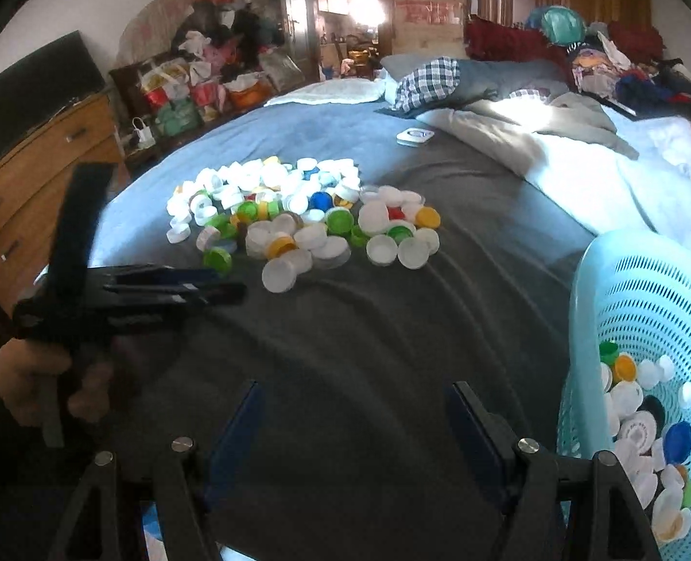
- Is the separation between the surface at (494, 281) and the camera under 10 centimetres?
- no
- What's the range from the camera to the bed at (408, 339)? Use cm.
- 22.9 centimetres
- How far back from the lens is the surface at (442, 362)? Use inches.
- 8.4 inches
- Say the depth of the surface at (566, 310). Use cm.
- 24.8 centimetres
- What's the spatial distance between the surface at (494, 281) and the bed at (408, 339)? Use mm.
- 122 millimetres
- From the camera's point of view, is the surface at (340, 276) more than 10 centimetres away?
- yes
